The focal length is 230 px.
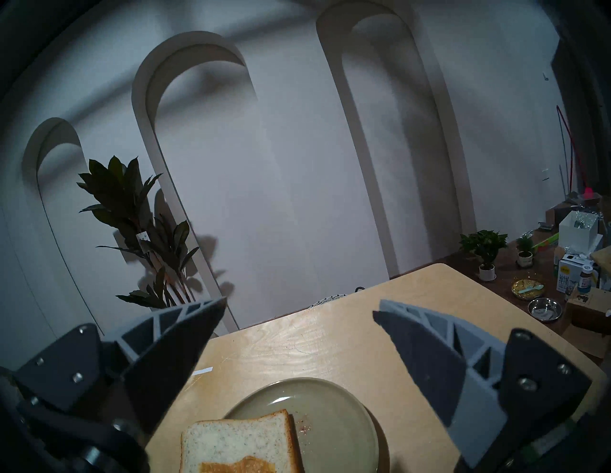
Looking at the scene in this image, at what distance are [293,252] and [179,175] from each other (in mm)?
1027

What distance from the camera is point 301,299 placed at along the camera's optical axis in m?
1.915

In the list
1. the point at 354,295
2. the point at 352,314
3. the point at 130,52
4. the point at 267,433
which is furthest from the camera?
the point at 130,52

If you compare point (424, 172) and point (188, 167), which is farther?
point (424, 172)

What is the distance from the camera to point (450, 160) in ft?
5.607

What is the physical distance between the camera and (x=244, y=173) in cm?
166.2

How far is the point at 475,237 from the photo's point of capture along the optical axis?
152.6 centimetres

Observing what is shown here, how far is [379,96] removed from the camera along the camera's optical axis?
5.292ft

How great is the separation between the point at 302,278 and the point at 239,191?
0.843 meters

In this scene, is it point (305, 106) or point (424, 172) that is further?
point (424, 172)

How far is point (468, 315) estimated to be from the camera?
32.4 centimetres

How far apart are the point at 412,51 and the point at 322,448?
2278mm

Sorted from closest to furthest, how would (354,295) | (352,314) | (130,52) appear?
(352,314)
(354,295)
(130,52)

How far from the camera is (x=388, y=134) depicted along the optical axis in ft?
5.502

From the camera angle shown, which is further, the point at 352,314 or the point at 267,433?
the point at 352,314

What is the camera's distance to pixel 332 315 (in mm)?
448

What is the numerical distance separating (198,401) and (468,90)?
220.2 centimetres

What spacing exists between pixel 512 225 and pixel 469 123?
36.41 inches

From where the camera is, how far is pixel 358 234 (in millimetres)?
1634

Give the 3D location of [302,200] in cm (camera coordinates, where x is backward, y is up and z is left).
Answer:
(-155.5, 24.7, -0.2)

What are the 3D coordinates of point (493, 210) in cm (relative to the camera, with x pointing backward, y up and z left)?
(-163.8, 21.1, -148.9)

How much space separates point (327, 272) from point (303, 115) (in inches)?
42.27

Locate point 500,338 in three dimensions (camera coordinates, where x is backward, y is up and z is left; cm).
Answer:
(-26.1, -13.4, -26.1)
